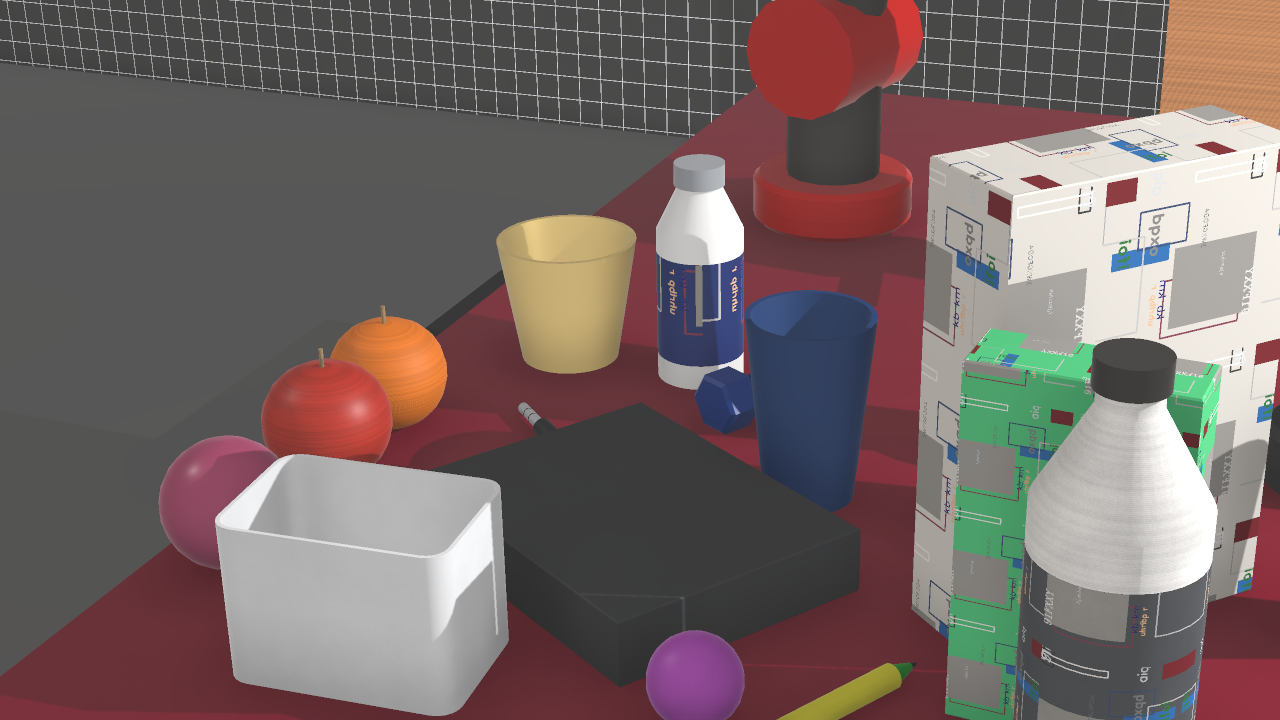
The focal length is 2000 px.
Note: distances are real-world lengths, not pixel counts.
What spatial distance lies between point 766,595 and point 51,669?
332 mm

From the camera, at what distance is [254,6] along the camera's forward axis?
4.799 meters

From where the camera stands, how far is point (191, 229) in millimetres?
3993

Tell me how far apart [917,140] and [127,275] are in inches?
96.78

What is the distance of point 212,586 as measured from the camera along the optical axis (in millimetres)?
987

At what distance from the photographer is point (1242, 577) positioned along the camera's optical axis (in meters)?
0.957

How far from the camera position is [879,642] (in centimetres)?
92.8

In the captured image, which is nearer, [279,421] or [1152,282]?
[1152,282]

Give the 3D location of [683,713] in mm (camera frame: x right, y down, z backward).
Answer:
(18, 150, -846)

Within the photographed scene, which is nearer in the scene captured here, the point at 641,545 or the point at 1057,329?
the point at 1057,329

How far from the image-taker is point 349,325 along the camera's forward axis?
3.524 m

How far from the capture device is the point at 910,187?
1430 mm

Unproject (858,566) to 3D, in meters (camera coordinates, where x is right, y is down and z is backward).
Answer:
(0.105, 0.100, -0.965)

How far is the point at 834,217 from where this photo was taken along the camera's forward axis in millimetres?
1398

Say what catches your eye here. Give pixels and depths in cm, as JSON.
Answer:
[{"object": "cup", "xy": [568, 295], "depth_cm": 118.2}, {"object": "bin", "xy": [364, 595], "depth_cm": 86.5}]

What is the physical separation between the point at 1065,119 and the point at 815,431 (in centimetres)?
73.5

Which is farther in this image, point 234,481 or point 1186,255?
point 234,481

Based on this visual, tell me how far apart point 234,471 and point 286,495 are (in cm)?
4.1
